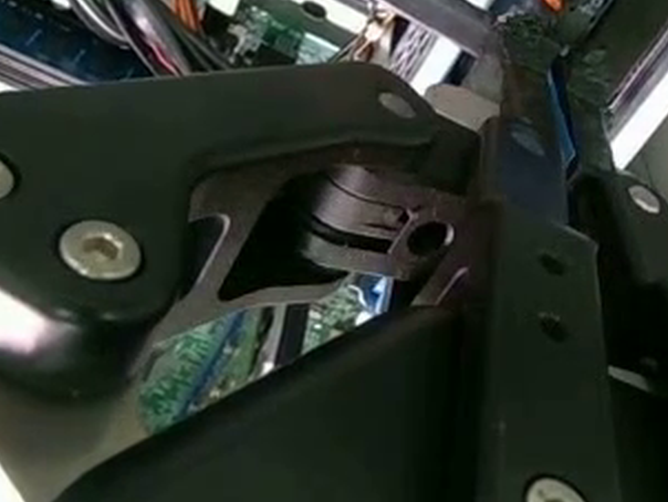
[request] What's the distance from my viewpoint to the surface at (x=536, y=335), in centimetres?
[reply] 8 centimetres
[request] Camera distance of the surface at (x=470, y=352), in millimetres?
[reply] 81 millimetres
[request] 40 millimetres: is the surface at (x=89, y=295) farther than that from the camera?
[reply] Yes
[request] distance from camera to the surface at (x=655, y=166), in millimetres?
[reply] 272 millimetres
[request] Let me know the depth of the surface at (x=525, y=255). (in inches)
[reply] 4 inches
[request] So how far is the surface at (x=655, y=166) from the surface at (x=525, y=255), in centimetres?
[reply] 20 centimetres
